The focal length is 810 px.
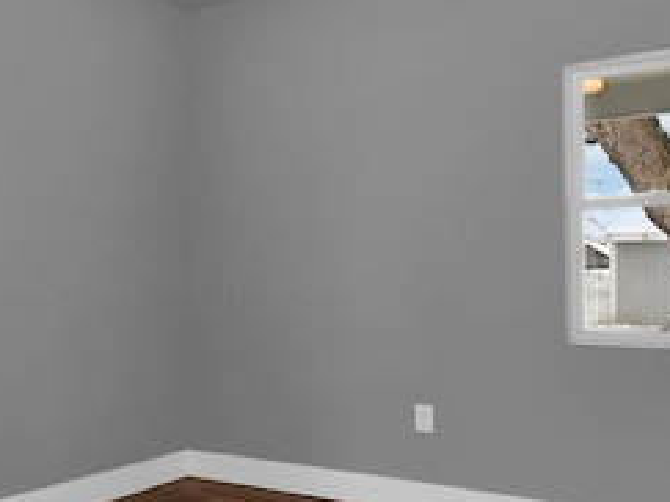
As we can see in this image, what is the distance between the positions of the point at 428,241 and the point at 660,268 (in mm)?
947

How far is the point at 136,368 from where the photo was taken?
13.7 ft

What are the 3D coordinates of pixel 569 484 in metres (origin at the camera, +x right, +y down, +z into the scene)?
(0.96, 1.00, 3.73)

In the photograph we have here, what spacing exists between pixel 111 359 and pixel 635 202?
8.15ft

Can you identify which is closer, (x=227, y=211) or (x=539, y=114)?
(x=539, y=114)

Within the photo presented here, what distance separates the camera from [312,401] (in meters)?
4.27

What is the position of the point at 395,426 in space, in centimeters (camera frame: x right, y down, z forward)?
(26, 86, 407)

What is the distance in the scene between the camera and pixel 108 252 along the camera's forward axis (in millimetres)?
4042

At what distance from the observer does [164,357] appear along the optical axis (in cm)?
439

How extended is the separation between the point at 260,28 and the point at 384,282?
1.57 metres

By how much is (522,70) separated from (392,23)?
2.23ft

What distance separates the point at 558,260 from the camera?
3.79m

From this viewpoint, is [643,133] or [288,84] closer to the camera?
[643,133]

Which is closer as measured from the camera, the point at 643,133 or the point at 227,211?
the point at 643,133

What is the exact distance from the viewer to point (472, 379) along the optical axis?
3921 millimetres

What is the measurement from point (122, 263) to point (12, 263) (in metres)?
0.76

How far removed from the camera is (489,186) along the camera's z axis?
12.9 feet

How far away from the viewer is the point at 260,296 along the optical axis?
4439mm

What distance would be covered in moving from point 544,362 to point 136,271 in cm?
202

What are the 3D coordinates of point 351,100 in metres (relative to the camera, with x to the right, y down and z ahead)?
(0.05, -0.76, 4.26)

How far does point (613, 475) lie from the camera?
12.0 ft
